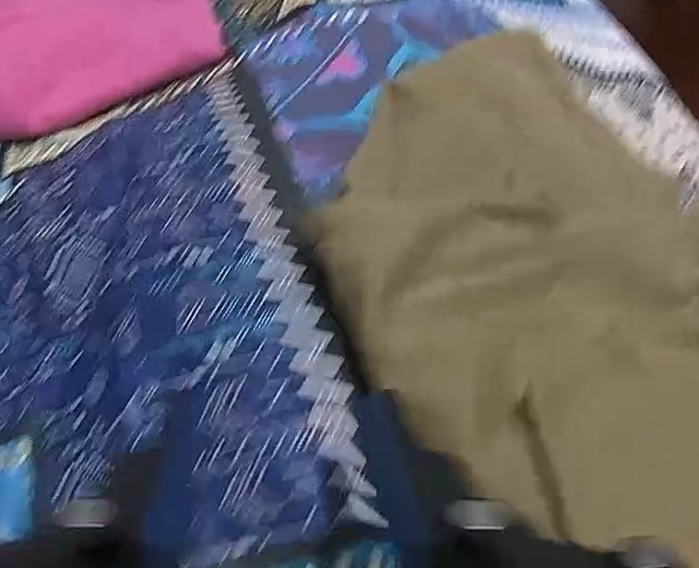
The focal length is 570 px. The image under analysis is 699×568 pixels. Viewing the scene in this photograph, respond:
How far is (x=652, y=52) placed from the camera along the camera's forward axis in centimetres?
177.8

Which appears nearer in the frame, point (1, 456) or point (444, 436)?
point (444, 436)

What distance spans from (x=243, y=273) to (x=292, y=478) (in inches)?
3.06

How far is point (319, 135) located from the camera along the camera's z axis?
0.253m

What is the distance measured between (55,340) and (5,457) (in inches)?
2.17

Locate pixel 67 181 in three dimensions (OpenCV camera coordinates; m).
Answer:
(-0.147, -0.054, 0.269)

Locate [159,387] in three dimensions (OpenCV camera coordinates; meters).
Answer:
(-0.060, 0.034, 0.173)

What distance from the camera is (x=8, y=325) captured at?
22.4 cm

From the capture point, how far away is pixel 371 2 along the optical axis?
1.155ft

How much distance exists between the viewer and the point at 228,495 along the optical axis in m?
0.151

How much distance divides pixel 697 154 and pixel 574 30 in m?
0.152

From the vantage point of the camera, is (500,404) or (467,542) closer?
(467,542)

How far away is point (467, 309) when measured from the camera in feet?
0.612

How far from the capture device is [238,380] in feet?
0.569

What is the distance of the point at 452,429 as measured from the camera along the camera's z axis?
162 millimetres

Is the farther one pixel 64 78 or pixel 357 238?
pixel 64 78

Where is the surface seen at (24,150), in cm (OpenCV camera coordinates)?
(-20.6, -8.5, 31.1)

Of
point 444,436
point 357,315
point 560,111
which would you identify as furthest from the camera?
point 560,111

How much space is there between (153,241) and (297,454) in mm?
102

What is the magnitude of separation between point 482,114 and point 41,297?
20.9cm

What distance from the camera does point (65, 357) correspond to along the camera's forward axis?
0.682 ft

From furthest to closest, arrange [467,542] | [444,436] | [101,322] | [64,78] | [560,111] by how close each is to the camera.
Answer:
[64,78], [560,111], [101,322], [444,436], [467,542]

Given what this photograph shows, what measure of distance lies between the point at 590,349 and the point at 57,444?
19.5 cm
